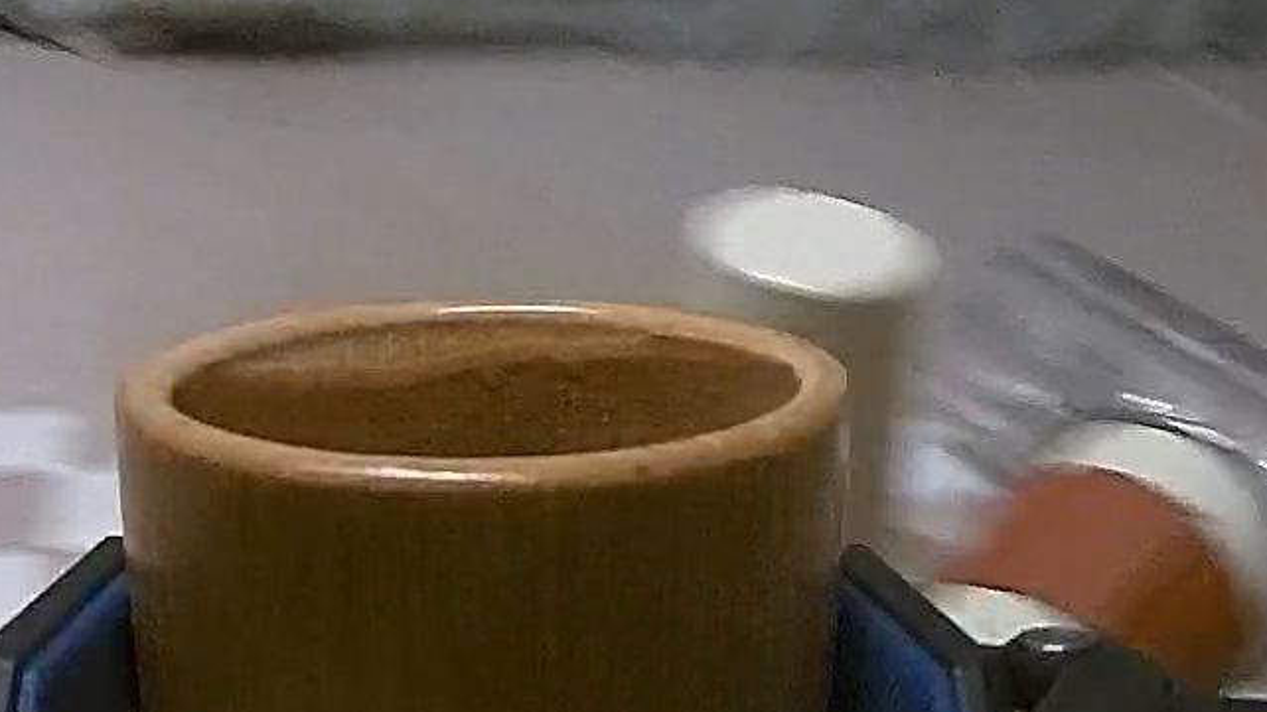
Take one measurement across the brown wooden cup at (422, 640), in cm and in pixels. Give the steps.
Physical span ≈ 5.6 cm
Edge pixels: (135, 640), (829, 640)
Span in pixels = 829 - 135 = 694 px
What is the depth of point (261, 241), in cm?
69.2
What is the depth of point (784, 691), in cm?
11.0
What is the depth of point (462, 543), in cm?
9.9
